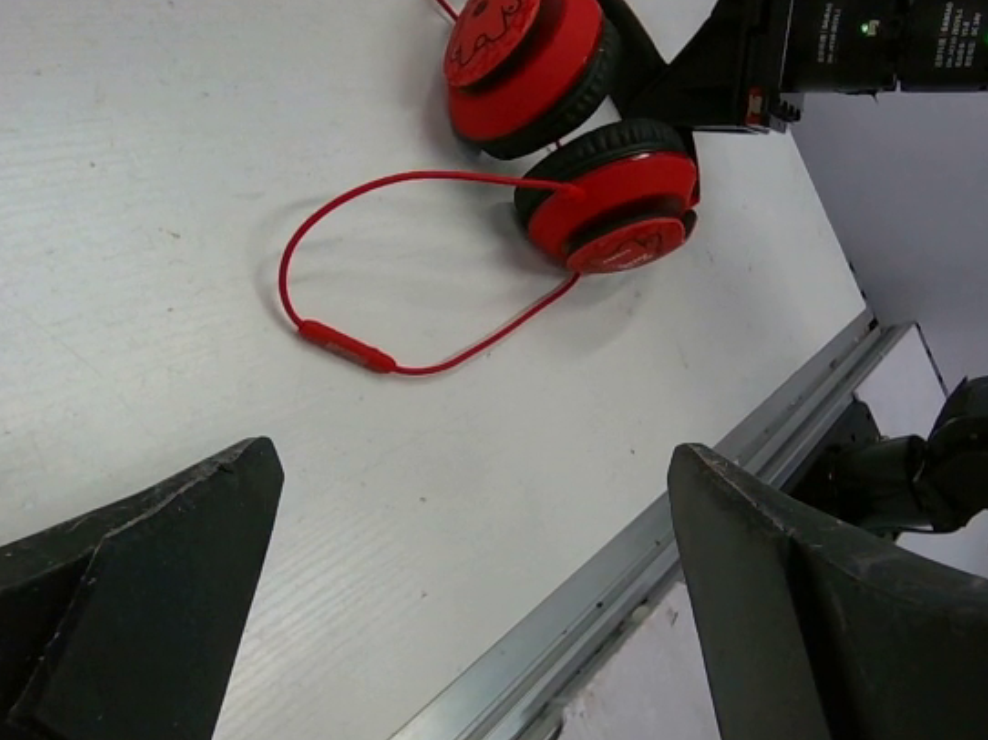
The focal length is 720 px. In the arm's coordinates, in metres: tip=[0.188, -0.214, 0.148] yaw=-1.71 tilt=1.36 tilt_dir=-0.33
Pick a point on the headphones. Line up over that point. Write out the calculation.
Headphones: at (518, 33)
Going straight down, the gripper lands at: (228, 541)
Error right in the image ~ 0.061 m
Error up in the image ~ 0.208 m
Image right, in the arm's axes = (cos(yaw), sin(yaw)) = (cos(-1.71), sin(-1.71)) = (-0.139, -0.990)
Image up, in the arm's axes = (-sin(yaw), cos(yaw)) = (0.990, -0.139)
Move = error right * image right + error up * image up = 0.061 * (-0.139, -0.990) + 0.208 * (0.990, -0.139) = (0.197, -0.089) m
Target = tip + move = (0.188, -0.214) + (0.197, -0.089) = (0.385, -0.303) m
Distance to move = sqrt(0.197**2 + (-0.089)**2) = 0.216 m
Lined up before moving (within 0.02 m)? 0.216 >= 0.02, so no
